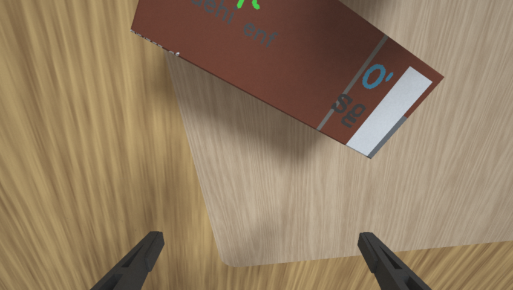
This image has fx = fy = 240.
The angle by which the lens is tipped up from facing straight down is 28 degrees.
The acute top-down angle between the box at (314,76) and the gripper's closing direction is 30 degrees.
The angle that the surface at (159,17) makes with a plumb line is 90 degrees.
